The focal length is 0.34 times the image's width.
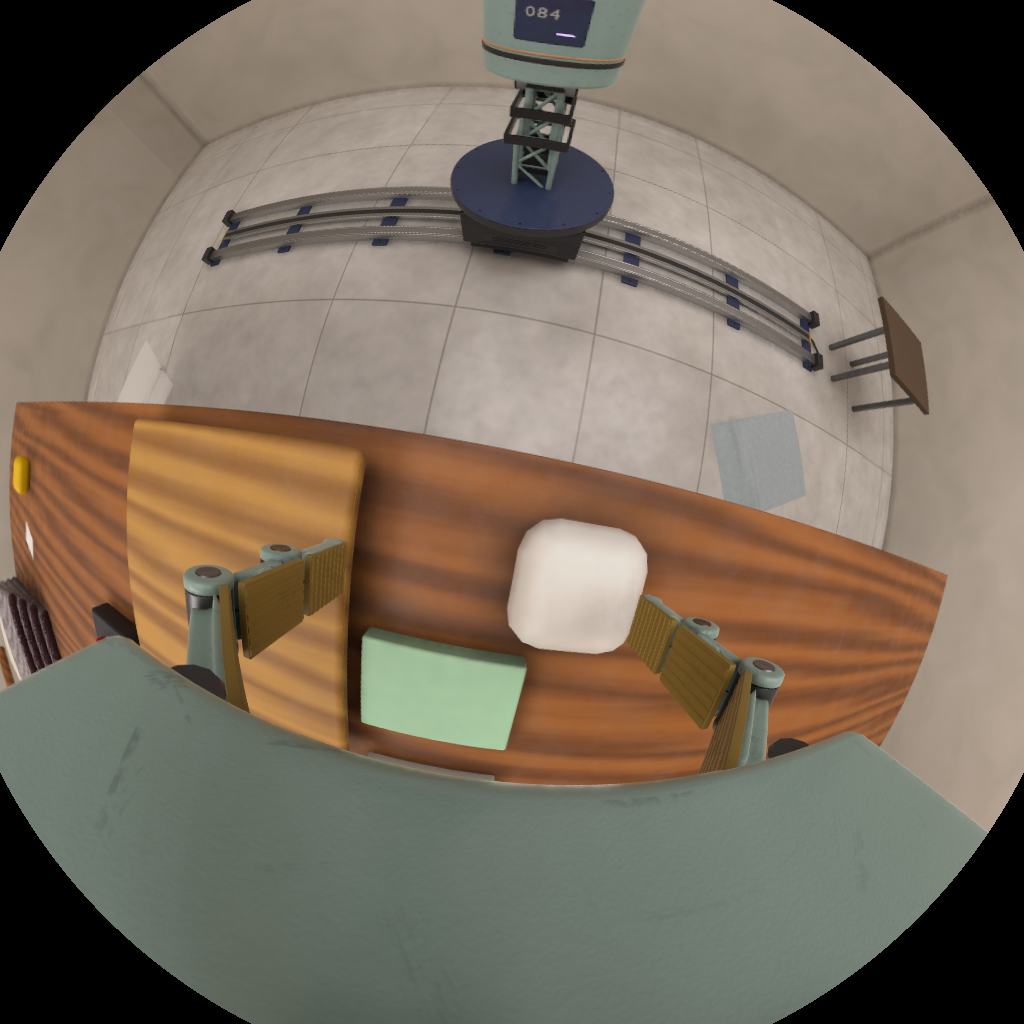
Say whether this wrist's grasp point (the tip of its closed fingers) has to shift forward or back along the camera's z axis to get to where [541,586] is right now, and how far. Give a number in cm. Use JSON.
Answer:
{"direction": "forward", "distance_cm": 3.3}

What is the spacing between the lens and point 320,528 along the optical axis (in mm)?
228

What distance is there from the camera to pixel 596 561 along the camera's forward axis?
0.738 feet

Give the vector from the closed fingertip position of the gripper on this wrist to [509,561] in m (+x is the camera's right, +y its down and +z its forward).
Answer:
(0.010, -0.009, 0.083)

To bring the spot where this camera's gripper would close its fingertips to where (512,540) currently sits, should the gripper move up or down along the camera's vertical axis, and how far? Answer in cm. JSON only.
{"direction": "up", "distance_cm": 2.7}

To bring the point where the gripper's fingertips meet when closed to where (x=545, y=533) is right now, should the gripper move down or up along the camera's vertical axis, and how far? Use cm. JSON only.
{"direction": "up", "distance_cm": 3.5}

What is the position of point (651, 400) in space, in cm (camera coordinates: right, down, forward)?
(44.9, -35.9, 101.5)

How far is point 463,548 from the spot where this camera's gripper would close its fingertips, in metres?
0.09

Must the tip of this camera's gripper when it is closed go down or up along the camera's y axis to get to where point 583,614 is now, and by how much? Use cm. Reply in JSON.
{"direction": "down", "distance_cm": 2.1}

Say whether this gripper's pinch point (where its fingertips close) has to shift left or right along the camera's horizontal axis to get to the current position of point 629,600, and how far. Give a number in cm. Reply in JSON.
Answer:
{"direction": "right", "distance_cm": 9.5}

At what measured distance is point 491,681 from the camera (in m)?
0.26

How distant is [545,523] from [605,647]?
102 millimetres

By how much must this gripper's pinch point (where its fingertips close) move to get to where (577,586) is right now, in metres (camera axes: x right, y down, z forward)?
(0.056, 0.000, 0.031)

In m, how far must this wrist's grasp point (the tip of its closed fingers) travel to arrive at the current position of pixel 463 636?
0.11

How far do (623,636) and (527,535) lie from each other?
104mm

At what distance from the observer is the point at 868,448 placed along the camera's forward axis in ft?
3.55

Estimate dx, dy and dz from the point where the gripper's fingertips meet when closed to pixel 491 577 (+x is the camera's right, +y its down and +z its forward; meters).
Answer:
(-0.005, 0.004, 0.084)

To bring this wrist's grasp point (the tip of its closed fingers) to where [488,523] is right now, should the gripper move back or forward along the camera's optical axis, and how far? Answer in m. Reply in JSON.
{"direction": "forward", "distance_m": 0.080}

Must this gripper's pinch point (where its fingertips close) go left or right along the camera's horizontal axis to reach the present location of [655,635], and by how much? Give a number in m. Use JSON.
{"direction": "right", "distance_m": 0.089}

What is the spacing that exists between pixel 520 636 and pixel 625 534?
10.6 cm
